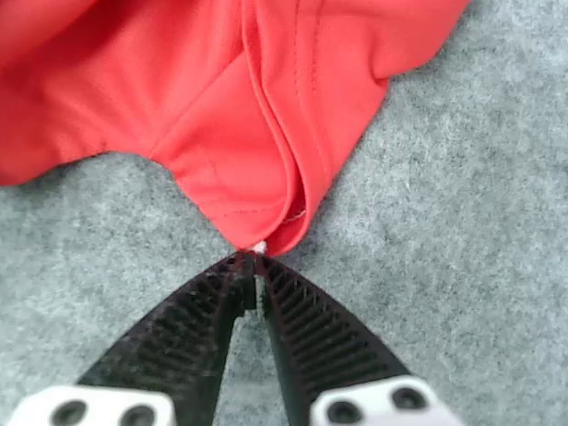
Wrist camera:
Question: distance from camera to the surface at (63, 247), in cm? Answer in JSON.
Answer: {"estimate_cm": 13.0}

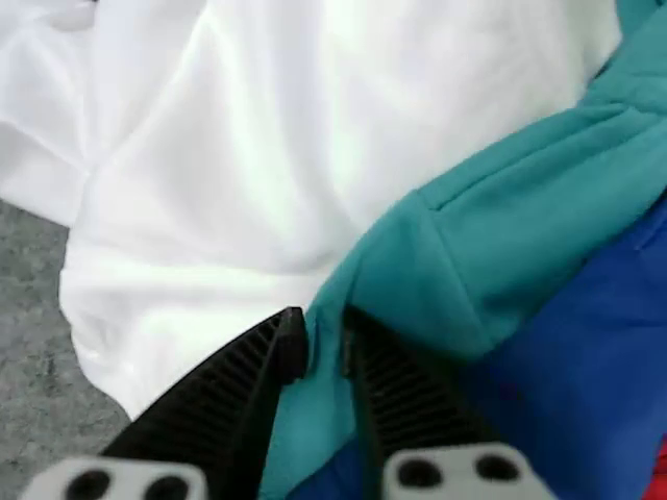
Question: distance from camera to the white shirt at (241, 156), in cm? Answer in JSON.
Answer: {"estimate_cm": 15.2}

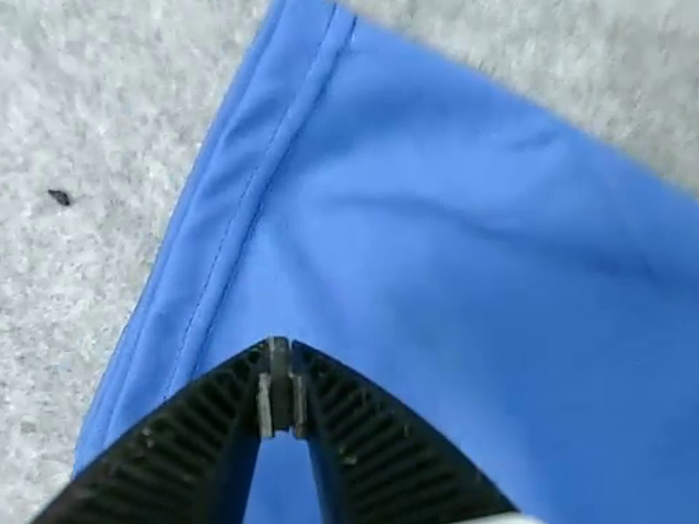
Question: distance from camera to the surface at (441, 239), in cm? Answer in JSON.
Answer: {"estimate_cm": 18.1}

